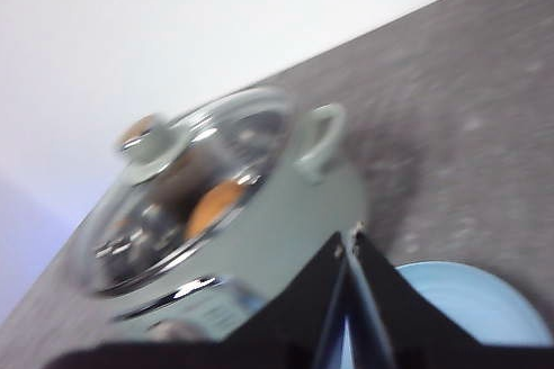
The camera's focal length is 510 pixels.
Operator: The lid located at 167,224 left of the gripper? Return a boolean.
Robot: true
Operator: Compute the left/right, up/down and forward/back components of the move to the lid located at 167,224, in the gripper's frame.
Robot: left: 0.179m; down: 0.183m; forward: 0.329m
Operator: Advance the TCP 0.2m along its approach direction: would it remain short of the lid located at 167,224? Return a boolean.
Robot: true
